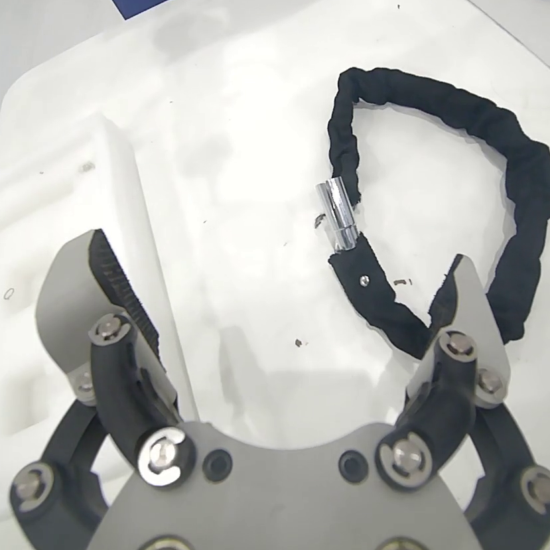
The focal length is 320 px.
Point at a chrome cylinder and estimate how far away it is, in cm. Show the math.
Pixel: (338, 212)
Endpoints: (328, 179), (348, 249)
Apparent size = sqrt((348 - 328)^2 + (249 - 179)^2) = 73 px
Actual size: about 5.1 cm
Depth = focal length * actual size / apparent size = 320 * 5.1 / 73 = 22.4 cm
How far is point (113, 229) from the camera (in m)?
0.247
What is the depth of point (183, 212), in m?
0.288
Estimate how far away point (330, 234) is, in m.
0.245
